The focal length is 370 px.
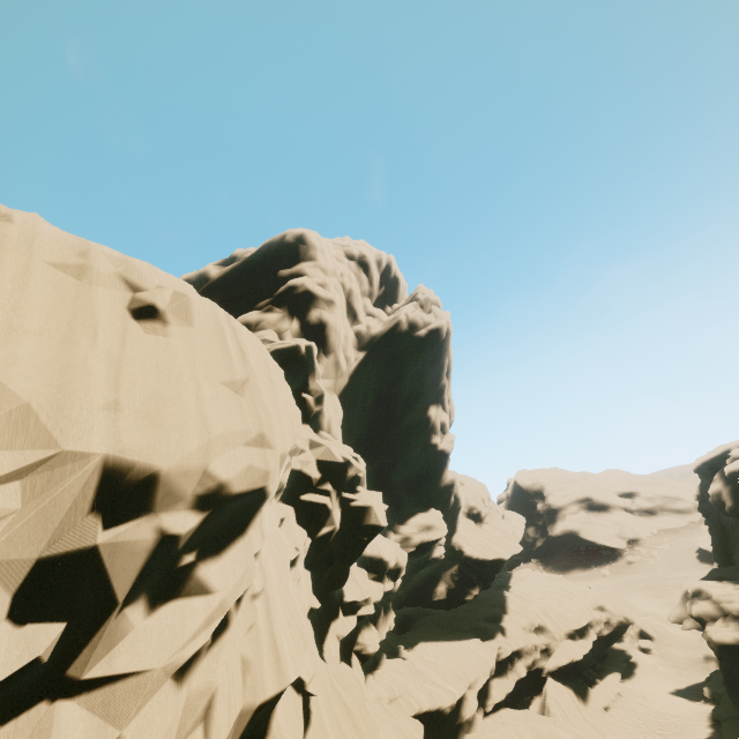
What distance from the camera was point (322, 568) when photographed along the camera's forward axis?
16.2 m

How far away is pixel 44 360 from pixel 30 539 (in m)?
2.79

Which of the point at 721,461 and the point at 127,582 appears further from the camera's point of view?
the point at 721,461

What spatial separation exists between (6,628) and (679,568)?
84.1 m

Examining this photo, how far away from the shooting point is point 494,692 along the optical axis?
29.0 m

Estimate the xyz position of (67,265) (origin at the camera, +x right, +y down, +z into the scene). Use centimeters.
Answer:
(-670, -232, 820)

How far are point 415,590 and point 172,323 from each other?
3969cm

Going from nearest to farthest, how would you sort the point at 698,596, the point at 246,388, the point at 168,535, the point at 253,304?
the point at 168,535
the point at 246,388
the point at 253,304
the point at 698,596

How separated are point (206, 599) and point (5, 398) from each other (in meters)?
4.25

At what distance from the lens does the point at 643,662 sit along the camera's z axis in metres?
38.6

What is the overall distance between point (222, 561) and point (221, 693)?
1891mm

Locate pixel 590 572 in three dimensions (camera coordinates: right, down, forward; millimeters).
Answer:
(41965, 38459, 70125)

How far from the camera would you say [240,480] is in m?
7.03

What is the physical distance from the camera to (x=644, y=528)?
3014 inches

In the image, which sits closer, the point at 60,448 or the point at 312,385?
the point at 60,448

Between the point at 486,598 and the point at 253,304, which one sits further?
the point at 486,598

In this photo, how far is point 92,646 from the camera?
4891 mm

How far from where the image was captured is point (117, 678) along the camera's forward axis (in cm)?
497

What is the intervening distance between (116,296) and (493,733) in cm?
3303

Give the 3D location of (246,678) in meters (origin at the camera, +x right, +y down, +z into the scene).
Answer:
(-2.13, 5.34, 6.39)

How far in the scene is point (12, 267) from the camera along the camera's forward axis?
7.22 meters

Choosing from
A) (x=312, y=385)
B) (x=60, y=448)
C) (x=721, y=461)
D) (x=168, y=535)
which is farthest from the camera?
(x=721, y=461)

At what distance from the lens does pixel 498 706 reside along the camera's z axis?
1192 inches
